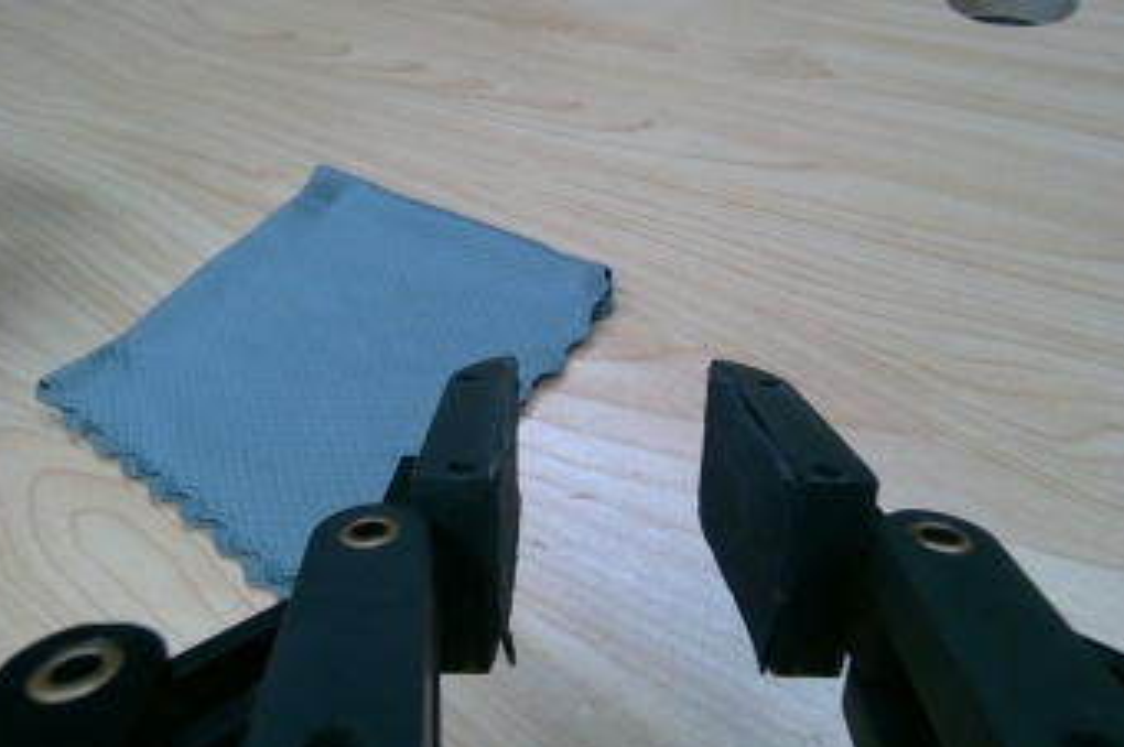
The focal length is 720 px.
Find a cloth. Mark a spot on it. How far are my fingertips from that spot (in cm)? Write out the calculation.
Where the fingertips would meet: at (611, 438), depth ≈ 11.2 cm
Cloth: at (335, 361), depth ≈ 20.7 cm
Forward = object depth - fingertip depth = 20.7 - 11.2 = 9.5 cm
Right of the fingertips ≈ -7.2 cm
Down from the fingertips ≈ -1.6 cm
Total distance = √(forward² + right² + down²) = √(9.5² + (-7.2)² + (-1.6)²) = 12.0 cm
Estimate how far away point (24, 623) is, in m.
0.168
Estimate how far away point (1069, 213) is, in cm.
21.8
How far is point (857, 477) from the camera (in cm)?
6.9
